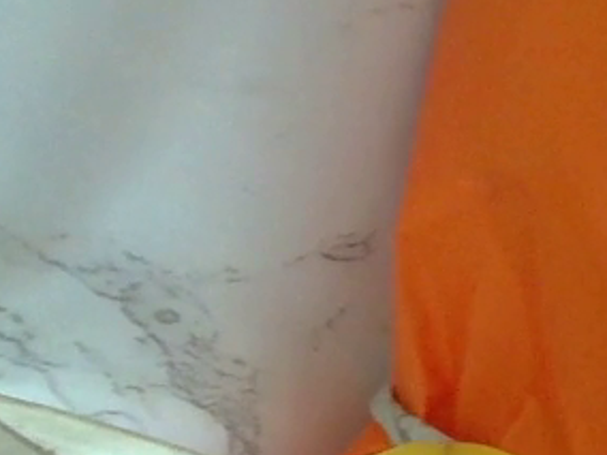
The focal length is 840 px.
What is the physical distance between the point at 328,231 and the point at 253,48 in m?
0.05

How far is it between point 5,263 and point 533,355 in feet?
0.35

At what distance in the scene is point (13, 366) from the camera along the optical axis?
187mm

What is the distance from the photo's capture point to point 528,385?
0.545 feet

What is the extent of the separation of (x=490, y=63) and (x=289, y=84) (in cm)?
4.4

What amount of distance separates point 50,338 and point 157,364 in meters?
0.03

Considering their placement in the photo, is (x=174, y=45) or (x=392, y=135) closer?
(x=174, y=45)

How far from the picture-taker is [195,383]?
206 millimetres

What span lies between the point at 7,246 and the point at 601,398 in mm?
121

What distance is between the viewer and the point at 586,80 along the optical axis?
0.15 m

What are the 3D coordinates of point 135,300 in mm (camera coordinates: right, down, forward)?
(-36, 16, 190)

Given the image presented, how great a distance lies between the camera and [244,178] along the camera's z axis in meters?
0.19

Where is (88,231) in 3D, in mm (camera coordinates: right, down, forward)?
(-43, 1, 179)

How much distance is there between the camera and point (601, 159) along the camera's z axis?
147 millimetres

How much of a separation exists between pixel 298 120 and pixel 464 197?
43 millimetres

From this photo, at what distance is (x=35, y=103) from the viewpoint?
164 millimetres

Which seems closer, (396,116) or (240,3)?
(240,3)

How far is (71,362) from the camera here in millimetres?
191

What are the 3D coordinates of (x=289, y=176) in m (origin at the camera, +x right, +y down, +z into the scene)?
(-0.003, -0.011, 0.189)

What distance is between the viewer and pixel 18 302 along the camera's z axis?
181mm
